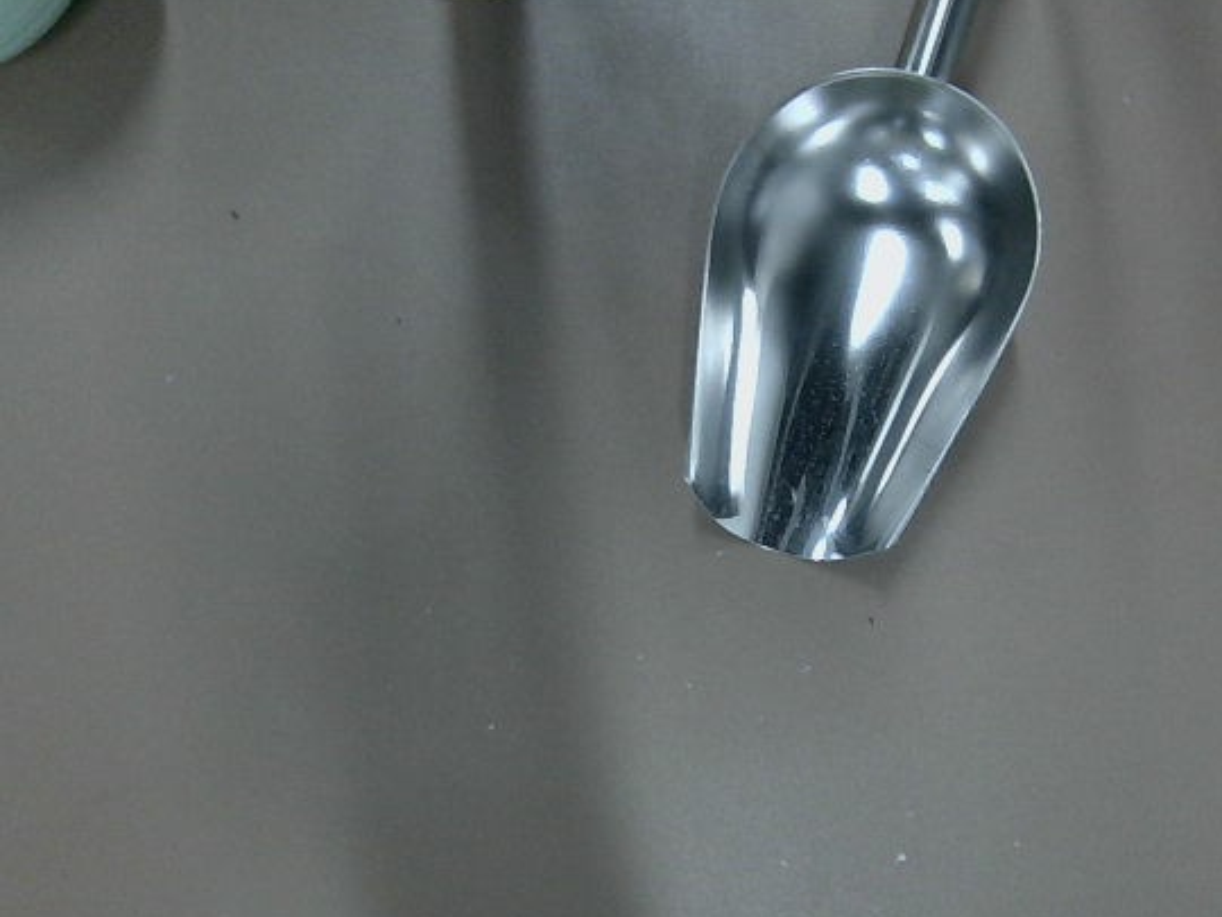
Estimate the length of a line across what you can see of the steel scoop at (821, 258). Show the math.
Real size ≈ 9.9 cm
Opposite edges: (708, 236), (1026, 300)
Apparent size = √((1026 − 708)² + (300 − 236)²) = 324 px
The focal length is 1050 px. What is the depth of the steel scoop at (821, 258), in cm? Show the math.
Distance = focal length × real size / apparent size = 1050 × 9.9 / 324 = 32.1 cm
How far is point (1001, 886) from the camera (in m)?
0.348
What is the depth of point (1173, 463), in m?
0.349
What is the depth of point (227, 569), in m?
0.347
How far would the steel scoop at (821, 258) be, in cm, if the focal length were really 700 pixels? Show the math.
Distance = focal length × real size / apparent size = 700 × 9.9 / 324 = 21.4 cm
